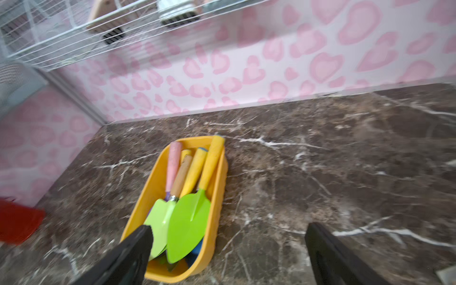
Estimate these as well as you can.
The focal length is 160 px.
Operator: Along the approach axis, how far is the green-bladed toy shovels seen at (160, 216) ahead of the jaws? Use centimeters.
Robot: 15.2
Operator: Along the gripper's pointing direction, would the longest yellow handle seen at (212, 158) lie beyond a 40 centimeters advance?
Robot: no
Operator: Checking alignment with the green-bladed toy shovels seen at (160, 216): does the arm go left or right?
Robot: left
Operator: Please report the left/right offset of the longest yellow handle seen at (212, 158) from the gripper. Use centimeters.
Robot: left: 2.8
